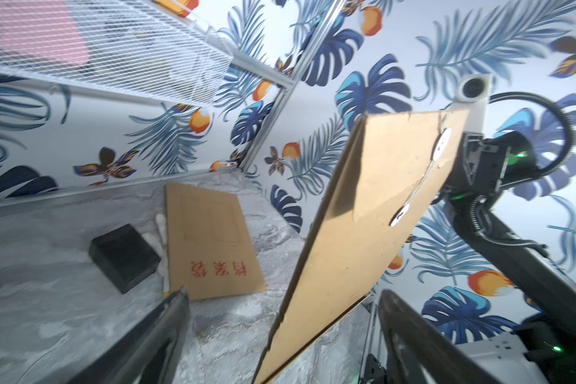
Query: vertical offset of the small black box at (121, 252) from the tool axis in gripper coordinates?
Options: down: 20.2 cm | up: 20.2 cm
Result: down: 20.2 cm
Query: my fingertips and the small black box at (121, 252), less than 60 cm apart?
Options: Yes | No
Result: Yes
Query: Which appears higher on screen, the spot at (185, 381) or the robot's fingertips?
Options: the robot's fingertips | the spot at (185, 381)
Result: the robot's fingertips
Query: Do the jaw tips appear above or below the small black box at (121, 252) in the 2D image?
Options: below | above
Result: below
